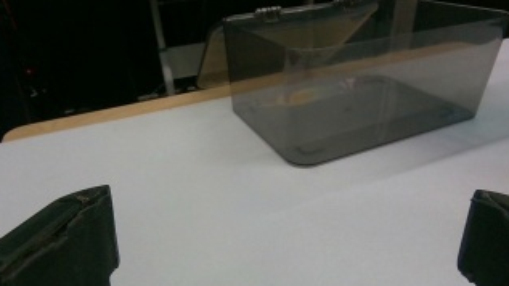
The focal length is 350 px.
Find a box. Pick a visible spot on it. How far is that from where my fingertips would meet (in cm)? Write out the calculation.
Where the fingertips would meet: pixel (285, 211), depth ~ 11.4 cm
Box: pixel (360, 71), depth ~ 27.1 cm
Forward = object depth - fingertip depth = 27.1 - 11.4 = 15.7 cm
Right of the fingertips ~ 7.2 cm
Down from the fingertips ~ -9.8 cm
Straight-line distance = sqrt(forward**2 + right**2 + down**2) = sqrt(15.7**2 + 7.2**2 + (-9.8)**2) = 19.9 cm
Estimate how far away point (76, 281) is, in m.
0.07
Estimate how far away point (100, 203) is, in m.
0.08
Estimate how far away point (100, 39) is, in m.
1.49
